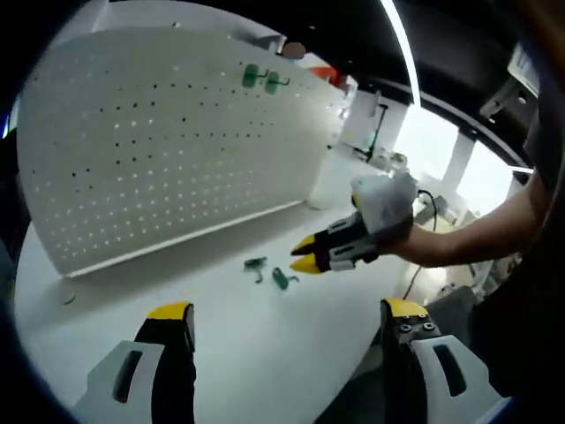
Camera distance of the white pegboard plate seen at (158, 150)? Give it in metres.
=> 0.22 m
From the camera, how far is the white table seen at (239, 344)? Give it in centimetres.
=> 21 cm
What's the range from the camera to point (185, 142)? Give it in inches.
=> 10 in
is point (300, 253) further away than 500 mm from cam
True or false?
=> false
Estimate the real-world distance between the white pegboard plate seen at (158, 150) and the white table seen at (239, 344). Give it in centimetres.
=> 30 cm
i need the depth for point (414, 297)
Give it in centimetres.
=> 35 cm
